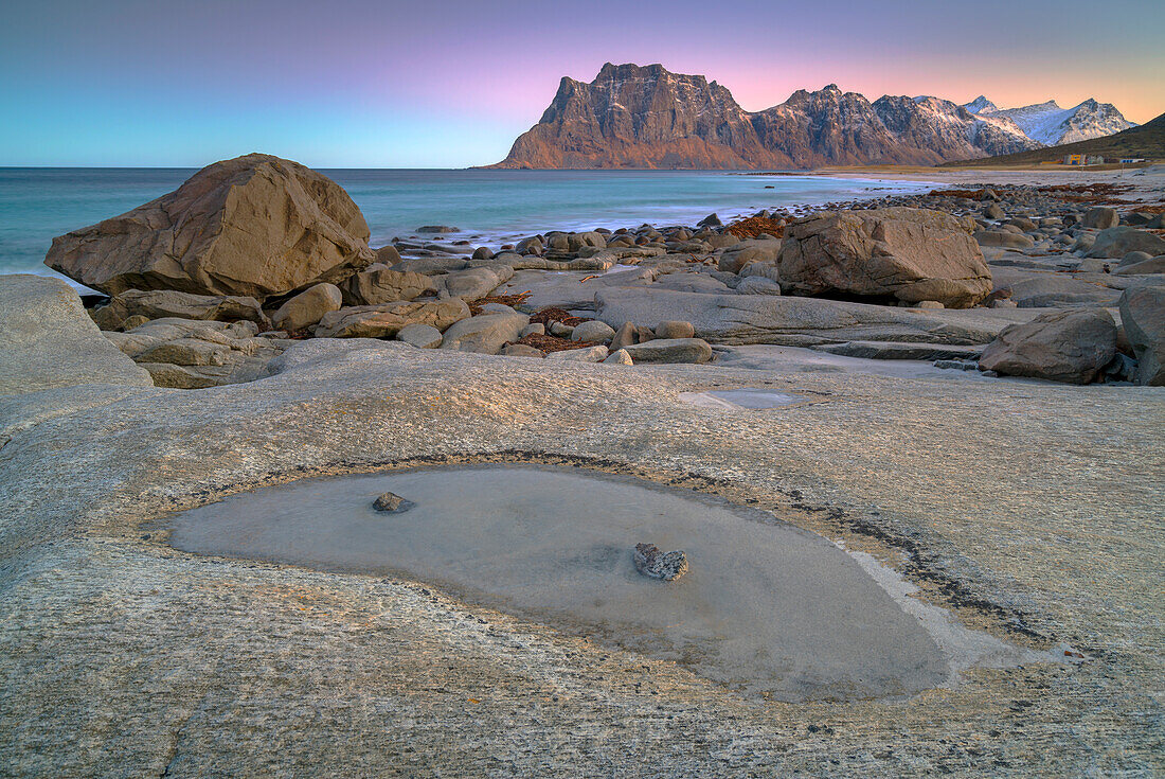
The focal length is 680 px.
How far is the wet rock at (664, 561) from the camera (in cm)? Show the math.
Edges: (633, 556), (687, 569)
Physical span ≈ 15.7 cm
Span in pixels = √((687 - 633)² + (569 - 556)²) = 56 px
Depth = focal length · physical span / span in pixels = 680 · 15.7 / 56 = 190.6 cm
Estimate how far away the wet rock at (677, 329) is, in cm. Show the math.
Edges: (654, 330), (694, 329)
Physical span ≈ 34.8 cm
Span in pixels = √((694 - 654)² + (330 - 329)²) = 40 px
Depth = focal length · physical span / span in pixels = 680 · 34.8 / 40 = 591.6 cm
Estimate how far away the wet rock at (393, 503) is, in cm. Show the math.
Edges: (371, 503), (415, 503)
Physical span ≈ 14.7 cm
Span in pixels = 415 - 371 = 44 px
Depth = focal length · physical span / span in pixels = 680 · 14.7 / 44 = 227.2 cm
